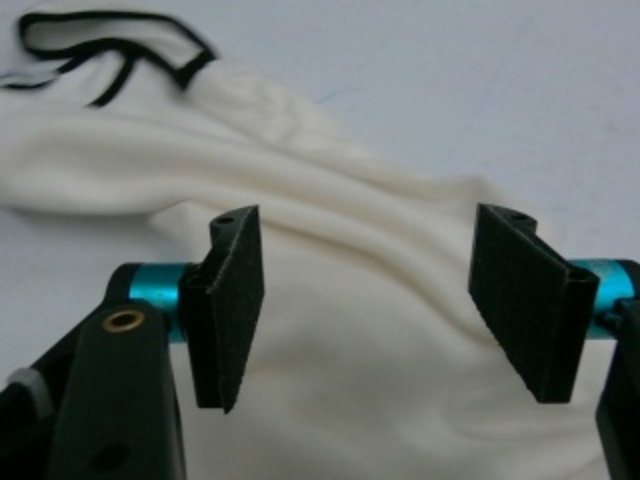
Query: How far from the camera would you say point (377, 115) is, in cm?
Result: 23.6 cm or so.
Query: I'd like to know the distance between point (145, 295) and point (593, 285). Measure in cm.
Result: Estimated: 7.8 cm.
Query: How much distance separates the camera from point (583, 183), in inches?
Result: Maybe 7.9 in.
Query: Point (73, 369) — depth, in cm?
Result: Around 6.0 cm.
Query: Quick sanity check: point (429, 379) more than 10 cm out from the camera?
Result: Yes.
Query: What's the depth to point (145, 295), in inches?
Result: Roughly 3.1 in from the viewpoint.
